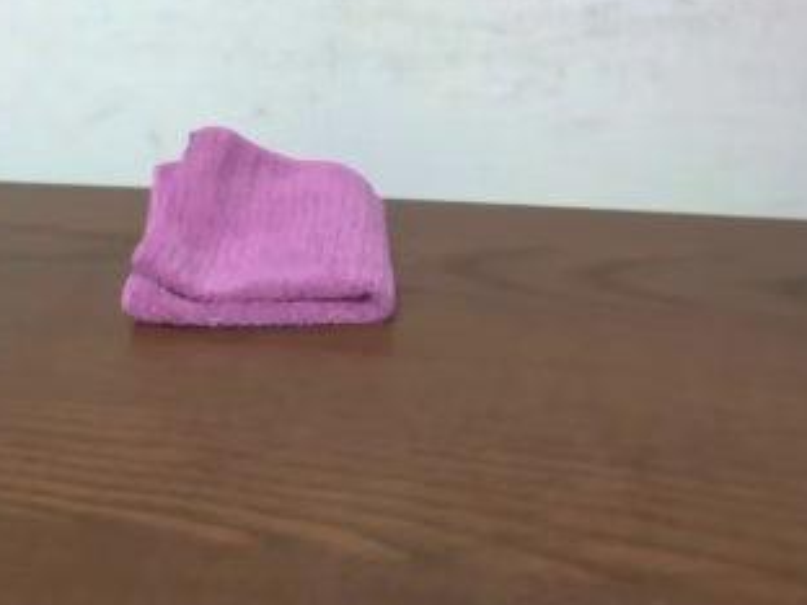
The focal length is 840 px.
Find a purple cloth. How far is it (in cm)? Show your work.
Position in the image: (267, 233)
Endpoints: (146, 227), (386, 227)
Apparent size = 386 - 146 = 240 px
Real size: about 13.8 cm
Depth = focal length * real size / apparent size = 840 * 13.8 / 240 = 48.3 cm
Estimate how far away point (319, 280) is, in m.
0.46
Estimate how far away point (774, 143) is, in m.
0.59
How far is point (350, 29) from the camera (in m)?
0.60
